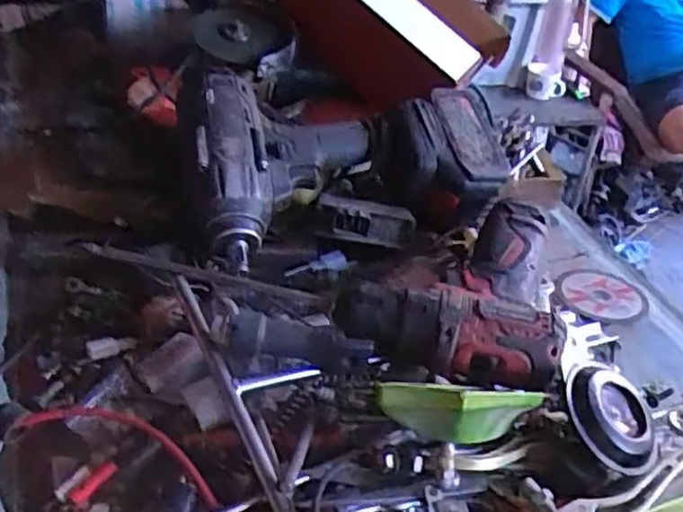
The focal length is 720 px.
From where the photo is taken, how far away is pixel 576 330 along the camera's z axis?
1.811 feet

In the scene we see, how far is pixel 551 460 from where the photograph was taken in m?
0.416

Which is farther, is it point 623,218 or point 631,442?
point 623,218

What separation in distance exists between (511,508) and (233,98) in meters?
0.378

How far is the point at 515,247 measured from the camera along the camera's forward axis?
20.48 inches

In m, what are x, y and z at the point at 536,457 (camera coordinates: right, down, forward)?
(0.114, 0.118, 0.418)

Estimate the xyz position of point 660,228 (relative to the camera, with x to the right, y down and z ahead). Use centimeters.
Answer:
(122.8, -10.6, 272.9)

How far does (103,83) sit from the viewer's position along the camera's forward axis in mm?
845

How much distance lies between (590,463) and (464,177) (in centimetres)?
28.1

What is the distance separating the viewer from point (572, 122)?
2.327 meters

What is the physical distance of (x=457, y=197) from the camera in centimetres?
62.6

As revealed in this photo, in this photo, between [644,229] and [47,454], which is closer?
[47,454]

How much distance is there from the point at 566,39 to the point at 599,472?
8.390 ft

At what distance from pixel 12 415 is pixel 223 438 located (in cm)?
12.2

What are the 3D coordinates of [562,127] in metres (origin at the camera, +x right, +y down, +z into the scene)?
(0.722, -0.422, 2.327)

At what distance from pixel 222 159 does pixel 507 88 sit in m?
1.939

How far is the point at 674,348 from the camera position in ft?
1.859

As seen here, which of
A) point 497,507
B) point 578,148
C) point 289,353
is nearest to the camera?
point 497,507

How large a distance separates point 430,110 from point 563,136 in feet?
6.082

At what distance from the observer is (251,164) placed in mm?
547

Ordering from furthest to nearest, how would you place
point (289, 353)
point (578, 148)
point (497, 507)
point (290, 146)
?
1. point (578, 148)
2. point (290, 146)
3. point (289, 353)
4. point (497, 507)

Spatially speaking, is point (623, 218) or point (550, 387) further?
point (623, 218)

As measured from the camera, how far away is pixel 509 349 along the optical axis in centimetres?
43.5
